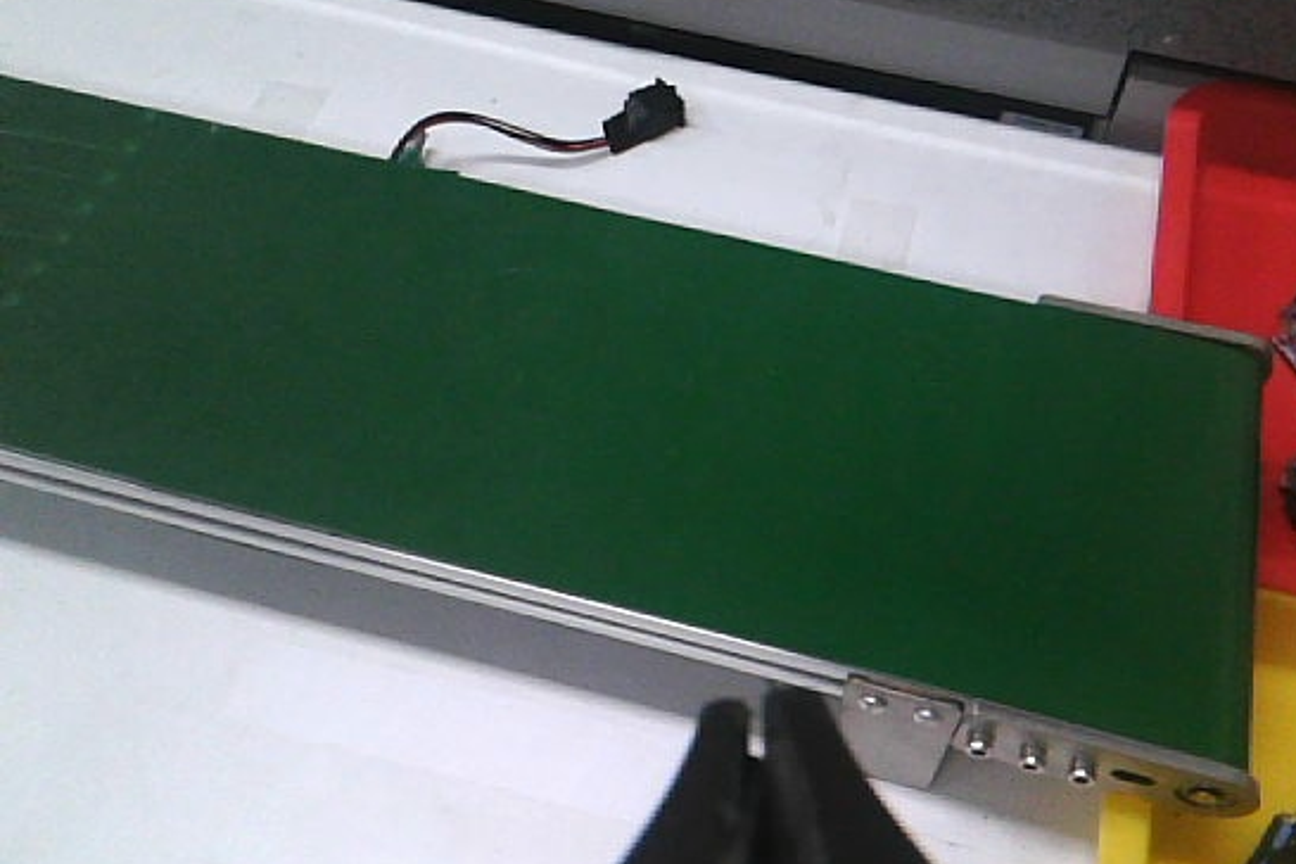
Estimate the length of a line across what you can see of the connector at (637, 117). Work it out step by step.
Real span ≈ 3.9 cm
Edge pixels: (604, 134), (678, 97)
Apparent span = sqrt((678 - 604)^2 + (134 - 97)^2) = 83 px
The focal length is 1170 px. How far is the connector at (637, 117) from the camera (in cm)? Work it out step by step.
Depth = focal length * real span / apparent span = 1170 * 3.9 / 83 = 55.0 cm
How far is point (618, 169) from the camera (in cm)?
53.3
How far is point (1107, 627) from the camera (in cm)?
33.5
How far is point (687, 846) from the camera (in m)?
0.084
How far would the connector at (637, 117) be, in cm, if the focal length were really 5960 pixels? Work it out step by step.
Depth = focal length * real span / apparent span = 5960 * 3.9 / 83 = 280.0 cm
